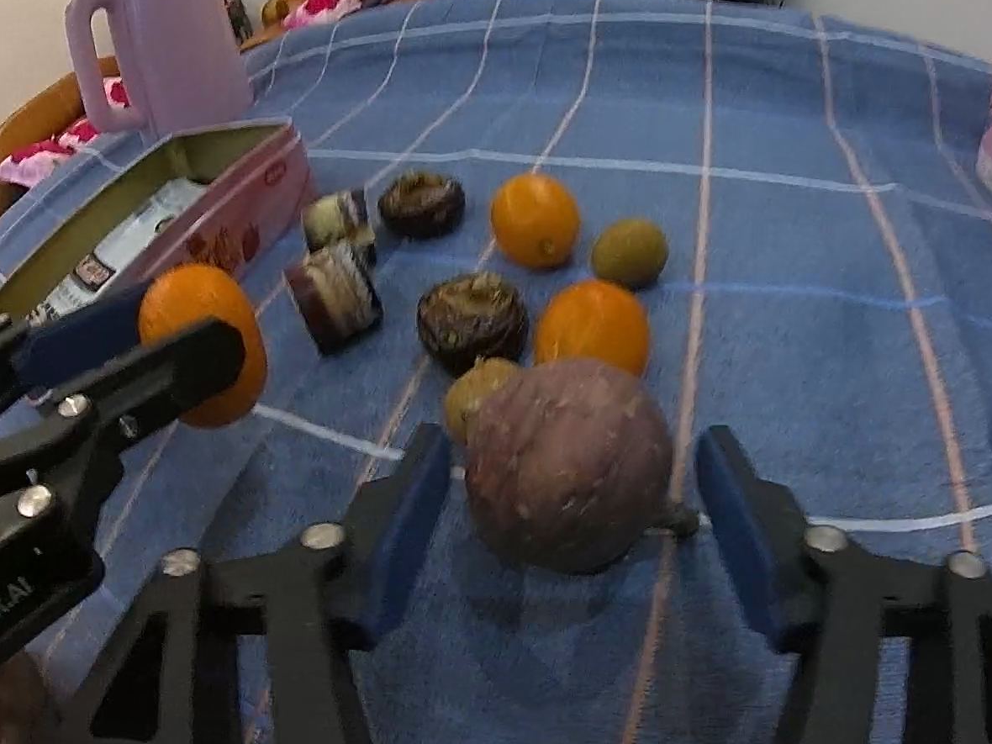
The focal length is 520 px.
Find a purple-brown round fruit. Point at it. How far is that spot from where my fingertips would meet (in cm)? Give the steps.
Where the fingertips would meet: pixel (574, 442), depth: about 12.9 cm
Purple-brown round fruit: pixel (571, 448), depth: about 9.3 cm
Forward = object depth - fingertip depth = 9.3 - 12.9 = -3.6 cm
Right of the fingertips: about -0.1 cm
Down from the fingertips: about -0.9 cm
Total distance = sqrt(forward^2 + right^2 + down^2) = sqrt((-3.6)^2 + (-0.1)^2 + (-0.9)^2) = 3.7 cm
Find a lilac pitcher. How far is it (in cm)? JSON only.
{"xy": [183, 72], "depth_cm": 35.9}
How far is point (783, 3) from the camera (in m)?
1.352
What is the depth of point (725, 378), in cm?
15.8
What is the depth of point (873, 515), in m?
0.116
